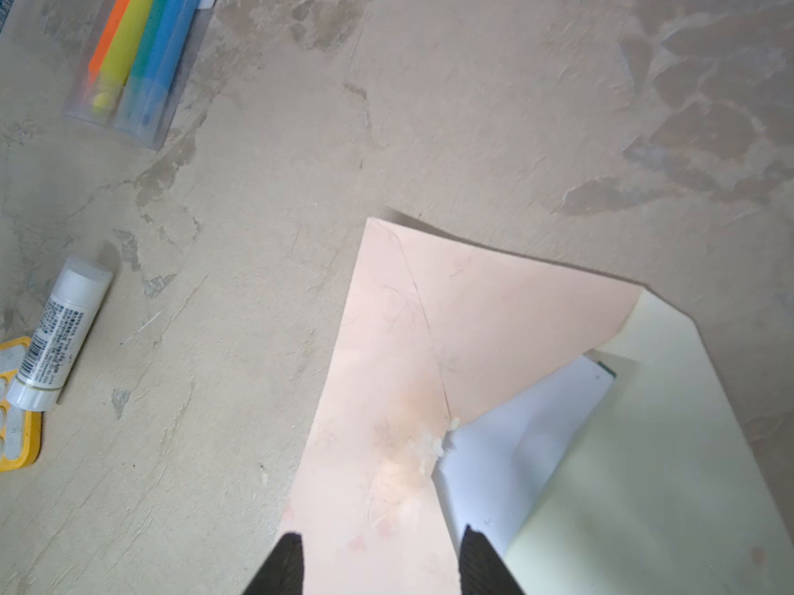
If I tell someone standing where the camera is to look right of the letter to find the peach-pink envelope, is that correct advice?
=> no
Suppose the letter stays put and the peach-pink envelope gets nudged toward it. Seen from the camera, does the peach-pink envelope slide left or right?
=> right
